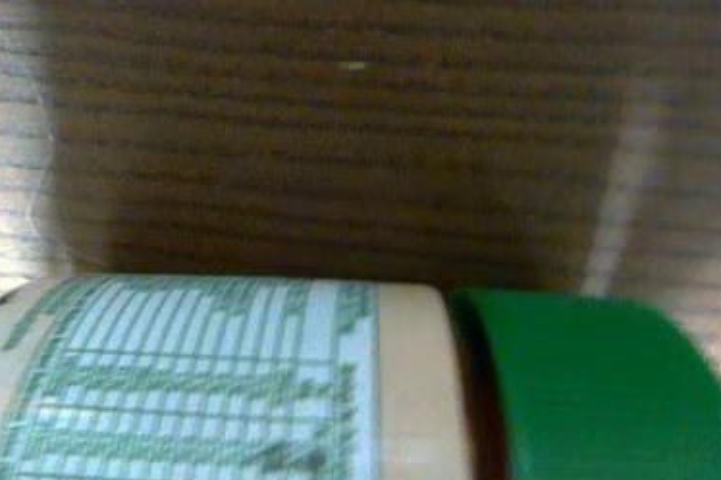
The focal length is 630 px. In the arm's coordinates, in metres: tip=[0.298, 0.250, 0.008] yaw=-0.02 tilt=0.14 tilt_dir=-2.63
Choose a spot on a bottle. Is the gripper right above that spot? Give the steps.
Bottle: pixel (247, 436)
Spot straight below the gripper: (295, 360)
Gap right in the picture ≈ 0.000 m
Gap up in the picture ≈ 0.031 m (as if seen from straight overhead; perspective puts the point's pixel below the landing spot)
Picture right, in the arm's axes = (cos(yaw), sin(yaw)) = (cos(-0.02), sin(-0.02)) = (1.000, -0.020)
Picture up, in the arm's axes = (-sin(yaw), cos(yaw)) = (0.020, 1.000)
Move = gap right × picture right + gap up × picture up = 0.000 × (1.000, -0.020) + 0.031 × (0.020, 1.000) = (0.001, 0.031) m
Target = tip + move = (0.298, 0.250) + (0.001, 0.031) = (0.299, 0.281) m
Length of the move = √(0.001² + 0.031²) = 0.031 m
Lined up (within 0.02 m)? 0.031 ≥ 0.02, so no
